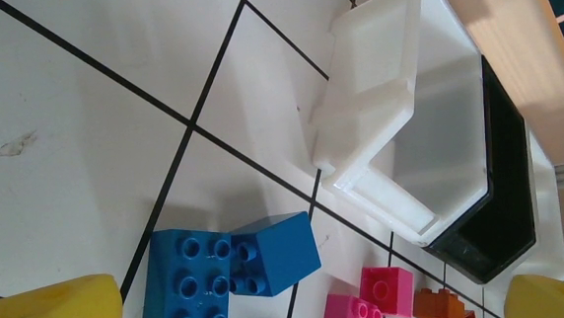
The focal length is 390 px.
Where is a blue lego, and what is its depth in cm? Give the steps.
Pixel: (185, 306)
Endpoints: (146, 288), (228, 292)
Apparent size = sqrt((228 - 146)^2 + (292 - 288)^2) = 82 px
True size ≈ 3.5 cm
Depth = focal length * true size / apparent size = 390 * 3.5 / 82 = 16.6 cm
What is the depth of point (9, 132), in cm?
14.6
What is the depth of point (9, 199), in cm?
14.2
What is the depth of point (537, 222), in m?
0.38
